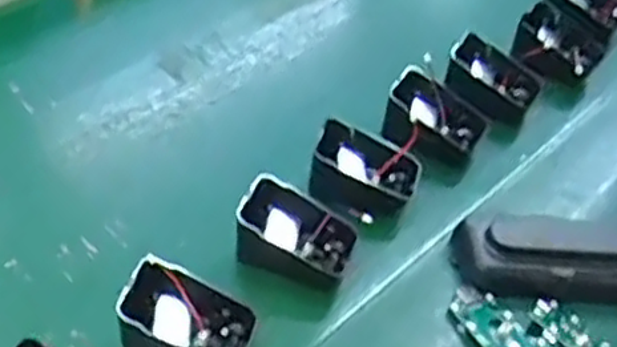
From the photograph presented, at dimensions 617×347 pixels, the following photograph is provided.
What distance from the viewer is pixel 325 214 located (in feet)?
1.662

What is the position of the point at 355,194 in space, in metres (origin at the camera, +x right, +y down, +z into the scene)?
(0.029, 0.013, 0.528)

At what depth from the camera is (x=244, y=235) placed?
0.484m

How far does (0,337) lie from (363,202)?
0.226m

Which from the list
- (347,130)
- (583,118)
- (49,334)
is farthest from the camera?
(583,118)

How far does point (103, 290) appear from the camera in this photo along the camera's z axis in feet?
1.572

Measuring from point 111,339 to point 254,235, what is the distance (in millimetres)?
97

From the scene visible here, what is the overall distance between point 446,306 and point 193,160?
0.210 m

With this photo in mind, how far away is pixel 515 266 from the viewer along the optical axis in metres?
0.490

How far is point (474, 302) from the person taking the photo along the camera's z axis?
1.580ft

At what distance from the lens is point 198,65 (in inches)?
25.73

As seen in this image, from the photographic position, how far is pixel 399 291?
48.1 centimetres

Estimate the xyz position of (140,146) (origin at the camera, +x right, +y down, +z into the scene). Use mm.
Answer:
(-119, -19, 595)

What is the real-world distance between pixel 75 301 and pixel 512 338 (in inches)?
9.50

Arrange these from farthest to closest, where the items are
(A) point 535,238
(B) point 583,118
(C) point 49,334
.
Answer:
(B) point 583,118
(A) point 535,238
(C) point 49,334

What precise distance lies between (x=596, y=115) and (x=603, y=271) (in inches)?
7.36

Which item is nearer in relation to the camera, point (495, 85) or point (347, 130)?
point (347, 130)

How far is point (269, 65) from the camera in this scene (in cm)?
66.4

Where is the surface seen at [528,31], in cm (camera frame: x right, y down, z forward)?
(17.2, -11.1, 68.0)

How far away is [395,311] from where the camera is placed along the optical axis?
470 mm

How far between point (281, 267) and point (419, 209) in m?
0.107

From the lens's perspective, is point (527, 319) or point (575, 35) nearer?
point (527, 319)

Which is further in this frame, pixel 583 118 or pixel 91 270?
pixel 583 118
